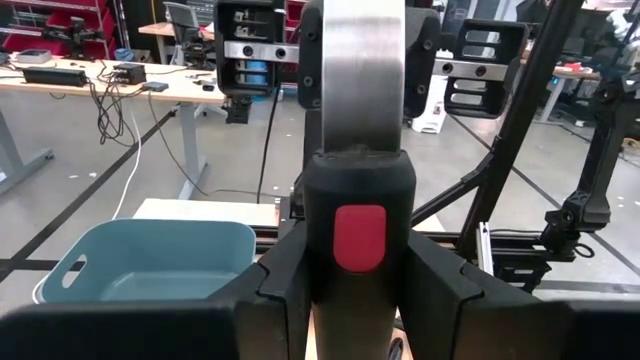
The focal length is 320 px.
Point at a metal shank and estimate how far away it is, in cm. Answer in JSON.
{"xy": [363, 26], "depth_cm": 7.8}
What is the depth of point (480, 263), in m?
0.685
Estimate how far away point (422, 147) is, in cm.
353.2
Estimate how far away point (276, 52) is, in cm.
20.0
